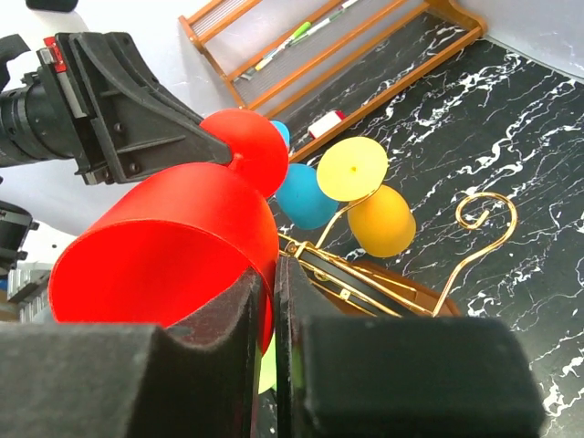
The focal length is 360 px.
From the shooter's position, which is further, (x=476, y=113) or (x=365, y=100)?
(x=365, y=100)

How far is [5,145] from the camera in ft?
0.870

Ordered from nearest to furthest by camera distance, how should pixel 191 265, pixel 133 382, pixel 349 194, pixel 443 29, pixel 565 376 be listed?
pixel 133 382 → pixel 191 265 → pixel 349 194 → pixel 565 376 → pixel 443 29

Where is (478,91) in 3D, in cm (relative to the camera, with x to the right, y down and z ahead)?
(34.5, -24.3, 66.1)

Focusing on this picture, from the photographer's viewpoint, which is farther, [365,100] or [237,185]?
[365,100]

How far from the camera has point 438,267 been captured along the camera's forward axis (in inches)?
21.88

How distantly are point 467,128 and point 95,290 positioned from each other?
663 millimetres

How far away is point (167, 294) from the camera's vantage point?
0.526 feet

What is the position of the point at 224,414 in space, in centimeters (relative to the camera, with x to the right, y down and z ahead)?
(-1.3, 3.6, 6.7)

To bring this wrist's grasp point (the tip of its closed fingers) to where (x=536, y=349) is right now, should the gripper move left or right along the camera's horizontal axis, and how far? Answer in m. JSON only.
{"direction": "right", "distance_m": 0.031}

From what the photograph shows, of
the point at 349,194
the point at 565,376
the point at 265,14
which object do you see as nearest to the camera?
the point at 349,194

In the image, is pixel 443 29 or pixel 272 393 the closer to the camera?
pixel 272 393

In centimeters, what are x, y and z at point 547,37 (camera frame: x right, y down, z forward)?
(43.9, -31.8, 61.1)

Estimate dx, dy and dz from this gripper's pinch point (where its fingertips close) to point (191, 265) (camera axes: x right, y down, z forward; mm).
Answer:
(-38, 3, 15)

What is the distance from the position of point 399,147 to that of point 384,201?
29.8cm

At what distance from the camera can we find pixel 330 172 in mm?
381

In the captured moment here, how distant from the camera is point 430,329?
0.034 metres

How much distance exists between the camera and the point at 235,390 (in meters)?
0.070

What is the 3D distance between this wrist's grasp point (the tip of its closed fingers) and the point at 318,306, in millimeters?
61

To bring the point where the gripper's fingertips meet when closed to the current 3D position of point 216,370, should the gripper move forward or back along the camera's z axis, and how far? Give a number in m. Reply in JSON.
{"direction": "back", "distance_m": 0.098}

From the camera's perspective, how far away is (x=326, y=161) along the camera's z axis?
15.35 inches

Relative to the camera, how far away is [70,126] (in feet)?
0.781

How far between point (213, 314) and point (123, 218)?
0.167 ft

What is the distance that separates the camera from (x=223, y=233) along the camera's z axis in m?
0.117

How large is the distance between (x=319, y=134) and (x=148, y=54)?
0.364m

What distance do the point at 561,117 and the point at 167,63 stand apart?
70.1 cm

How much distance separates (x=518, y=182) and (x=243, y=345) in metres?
0.606
